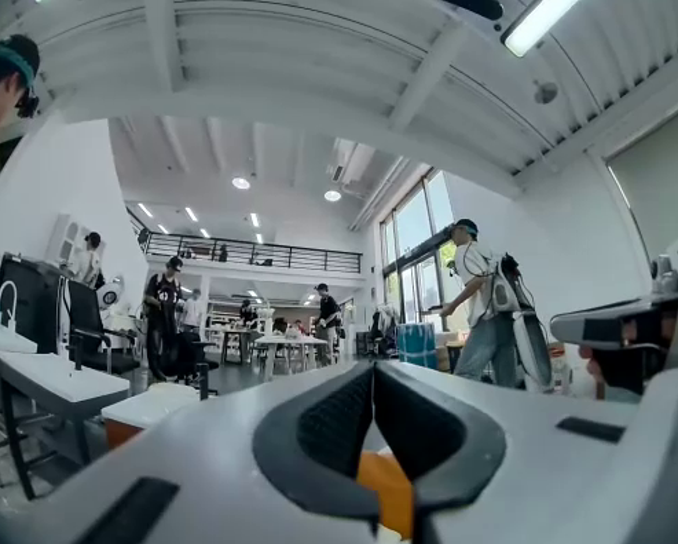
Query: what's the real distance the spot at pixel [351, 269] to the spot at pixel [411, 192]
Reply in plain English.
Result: I get 10.6 ft.
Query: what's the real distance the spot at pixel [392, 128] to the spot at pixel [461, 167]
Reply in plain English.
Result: I get 2.9 ft.
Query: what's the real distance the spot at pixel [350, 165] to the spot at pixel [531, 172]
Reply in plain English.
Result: I get 15.3 ft.
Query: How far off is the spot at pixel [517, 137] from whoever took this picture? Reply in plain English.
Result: Looks like 4.8 ft.
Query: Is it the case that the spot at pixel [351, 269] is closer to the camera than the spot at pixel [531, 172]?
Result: nope
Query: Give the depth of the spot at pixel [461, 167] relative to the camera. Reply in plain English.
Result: It's roughly 5.9 ft from the lens.
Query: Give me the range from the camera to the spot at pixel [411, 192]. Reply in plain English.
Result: That's 17.5 ft.
